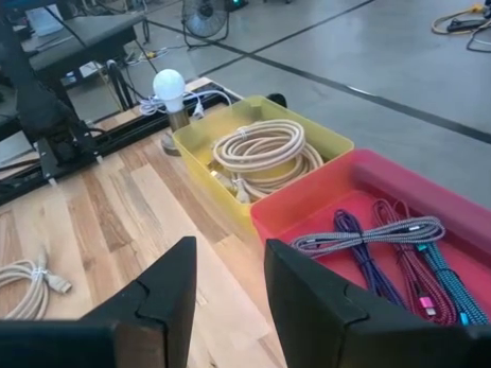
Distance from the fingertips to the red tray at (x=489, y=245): 37.1cm.
